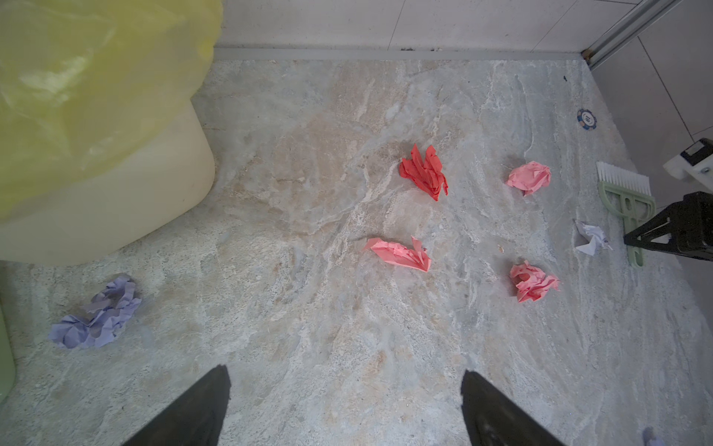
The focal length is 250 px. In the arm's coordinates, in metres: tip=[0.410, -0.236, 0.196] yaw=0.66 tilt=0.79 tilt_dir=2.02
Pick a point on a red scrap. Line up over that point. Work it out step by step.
Red scrap: at (423, 177)
Spot straight below the gripper: (305, 342)
Gap right in the image ≈ 0.148 m
Gap up in the image ≈ 0.190 m
Image right, in the arm's axes = (cos(yaw), sin(yaw)) = (cos(0.66), sin(0.66)) = (0.790, 0.613)
Image up, in the arm's axes = (-sin(yaw), cos(yaw)) = (-0.613, 0.790)
Move = gap right * image right + gap up * image up = 0.148 * (0.790, 0.613) + 0.190 * (-0.613, 0.790) = (0.000, 0.241) m
Target = tip + move = (0.410, -0.236) + (0.000, 0.241) = (0.410, 0.005) m
Length of the move = sqrt(0.000^2 + 0.241^2) = 0.241 m
Already lined up (within 0.02 m)? 0.241 >= 0.02, so no
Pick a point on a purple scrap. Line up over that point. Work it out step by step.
Purple scrap: at (97, 316)
Spot straight below the gripper: (305, 342)
Gap right in the image ≈ -0.190 m
Gap up in the image ≈ 0.026 m
Image right, in the arm's axes = (cos(yaw), sin(yaw)) = (cos(0.66), sin(0.66)) = (0.790, 0.613)
Image up, in the arm's axes = (-sin(yaw), cos(yaw)) = (-0.613, 0.790)
Move = gap right * image right + gap up * image up = -0.190 * (0.790, 0.613) + 0.026 * (-0.613, 0.790) = (-0.166, -0.096) m
Target = tip + move = (0.410, -0.236) + (-0.166, -0.096) = (0.244, -0.332) m
Length of the move = sqrt((-0.166)^2 + (-0.096)^2) = 0.192 m
Already lined up (within 0.02 m)? 0.192 >= 0.02, so no
